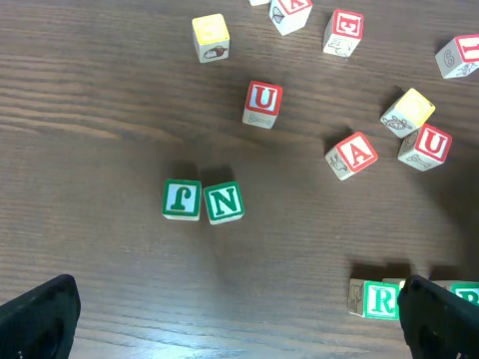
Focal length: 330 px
width (the green-lettered cube at [181, 197]) (inches): 1.2
lens-to-yellow block at [210, 26] distance (inches): 12.0
the yellow block at [210, 26] → the green-lettered cube at [181, 197] length (inches): 6.5
depth of the green-lettered cube at [181, 197] (inches): 10.5
